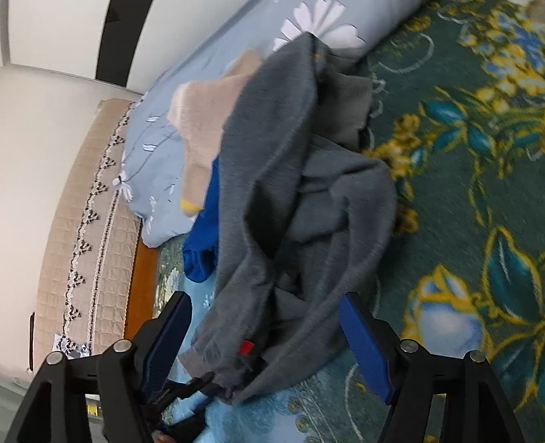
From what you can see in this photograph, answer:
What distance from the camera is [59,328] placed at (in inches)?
31.15

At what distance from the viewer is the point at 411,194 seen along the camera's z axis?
0.608ft

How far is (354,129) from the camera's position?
243 mm

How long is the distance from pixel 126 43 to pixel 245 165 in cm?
171.1

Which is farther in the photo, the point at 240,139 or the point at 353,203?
the point at 240,139

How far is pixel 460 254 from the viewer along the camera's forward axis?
0.138 metres

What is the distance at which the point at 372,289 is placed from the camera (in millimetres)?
196

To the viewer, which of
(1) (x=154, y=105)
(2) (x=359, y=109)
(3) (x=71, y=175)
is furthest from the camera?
(3) (x=71, y=175)

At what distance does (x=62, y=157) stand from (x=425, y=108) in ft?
5.763

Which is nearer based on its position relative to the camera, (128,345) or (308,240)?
(128,345)

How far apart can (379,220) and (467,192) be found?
7.2 centimetres

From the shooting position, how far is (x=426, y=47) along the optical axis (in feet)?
0.586

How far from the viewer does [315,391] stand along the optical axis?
0.210m

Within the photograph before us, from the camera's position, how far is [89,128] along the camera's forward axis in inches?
51.10

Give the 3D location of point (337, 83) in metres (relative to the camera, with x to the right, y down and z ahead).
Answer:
(0.073, -0.153, 0.249)

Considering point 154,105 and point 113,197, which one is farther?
point 113,197

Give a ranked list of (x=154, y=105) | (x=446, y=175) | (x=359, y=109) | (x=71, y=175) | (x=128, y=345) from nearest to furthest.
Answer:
(x=128, y=345) < (x=446, y=175) < (x=359, y=109) < (x=154, y=105) < (x=71, y=175)

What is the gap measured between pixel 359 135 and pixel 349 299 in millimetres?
199

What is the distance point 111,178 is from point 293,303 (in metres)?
1.299

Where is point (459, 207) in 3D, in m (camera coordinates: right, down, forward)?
(0.133, -0.011, 0.146)

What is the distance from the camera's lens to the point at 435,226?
16.0 cm

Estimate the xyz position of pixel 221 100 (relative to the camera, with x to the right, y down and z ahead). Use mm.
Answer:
(-77, -186, 355)

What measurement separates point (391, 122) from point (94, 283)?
125.8 centimetres
